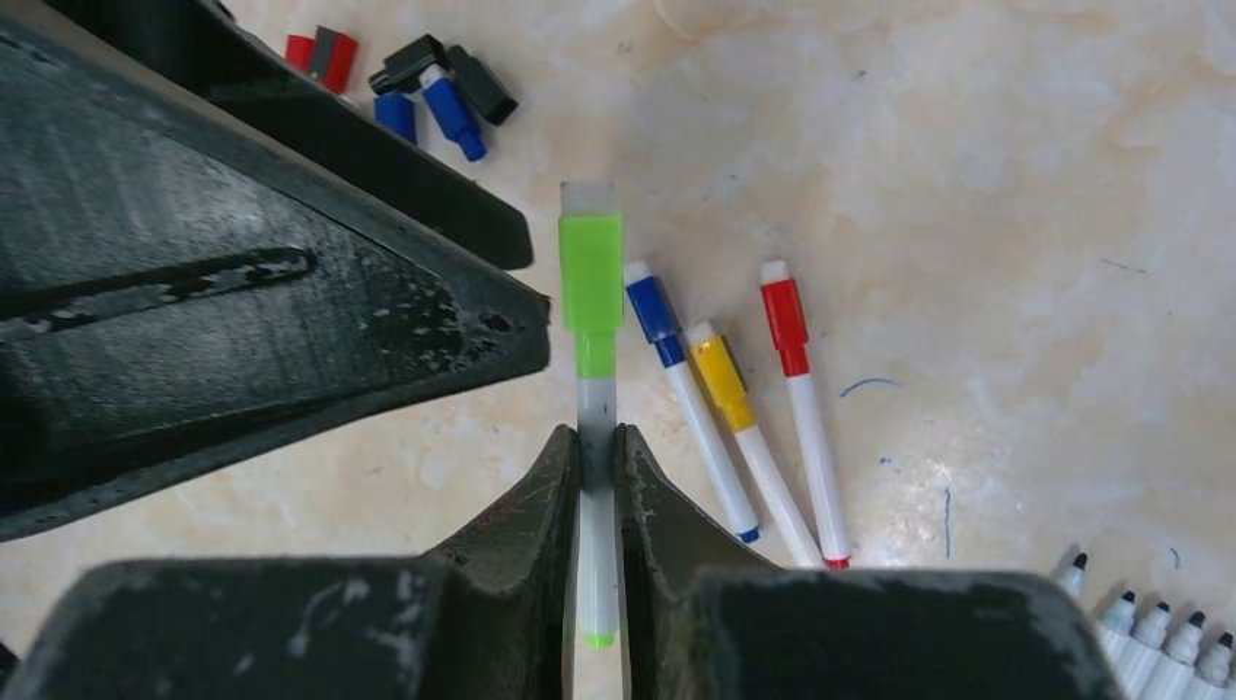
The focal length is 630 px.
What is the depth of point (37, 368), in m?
0.079
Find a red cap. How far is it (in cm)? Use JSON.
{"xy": [783, 305], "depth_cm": 21.7}
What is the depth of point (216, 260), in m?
0.080
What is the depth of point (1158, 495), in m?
0.199
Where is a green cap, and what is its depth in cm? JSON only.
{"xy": [589, 225], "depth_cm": 12.6}
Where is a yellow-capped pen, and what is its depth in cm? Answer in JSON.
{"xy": [723, 382], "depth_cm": 22.5}
